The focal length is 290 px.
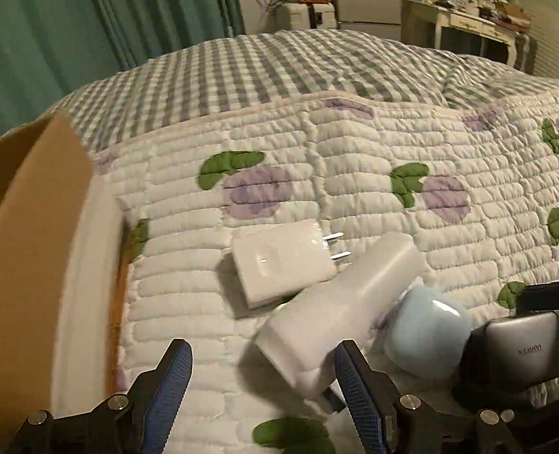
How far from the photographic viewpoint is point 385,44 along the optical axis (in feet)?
1.183

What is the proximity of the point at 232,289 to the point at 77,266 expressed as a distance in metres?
0.086

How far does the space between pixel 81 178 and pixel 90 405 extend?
0.112 m

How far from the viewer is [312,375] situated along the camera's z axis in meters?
0.112

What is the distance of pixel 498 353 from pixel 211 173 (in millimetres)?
211

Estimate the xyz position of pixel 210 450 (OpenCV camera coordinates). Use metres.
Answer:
(-0.032, 0.105, 0.105)

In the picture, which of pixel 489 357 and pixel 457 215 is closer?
pixel 489 357

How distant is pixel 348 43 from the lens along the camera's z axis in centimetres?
33.2

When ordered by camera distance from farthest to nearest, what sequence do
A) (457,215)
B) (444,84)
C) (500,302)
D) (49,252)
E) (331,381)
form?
(444,84), (457,215), (500,302), (331,381), (49,252)

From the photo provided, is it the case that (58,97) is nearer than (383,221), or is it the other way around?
(383,221)

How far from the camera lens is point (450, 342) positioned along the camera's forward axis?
128mm

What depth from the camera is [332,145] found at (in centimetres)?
20.0

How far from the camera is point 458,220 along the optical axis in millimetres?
181

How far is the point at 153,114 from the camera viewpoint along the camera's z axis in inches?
10.22

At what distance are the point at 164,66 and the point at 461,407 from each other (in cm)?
47.9

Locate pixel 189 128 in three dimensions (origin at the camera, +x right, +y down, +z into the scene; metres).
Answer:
(-0.074, -0.086, 0.229)

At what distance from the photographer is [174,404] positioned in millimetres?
79

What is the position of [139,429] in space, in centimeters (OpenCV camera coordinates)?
(-3.6, 5.1, 5.6)

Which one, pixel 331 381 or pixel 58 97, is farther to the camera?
pixel 58 97

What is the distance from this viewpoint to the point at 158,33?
62.14 inches

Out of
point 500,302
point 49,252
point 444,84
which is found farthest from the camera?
point 444,84

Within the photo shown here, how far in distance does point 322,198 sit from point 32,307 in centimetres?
16.9

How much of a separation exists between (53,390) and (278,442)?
0.339 ft
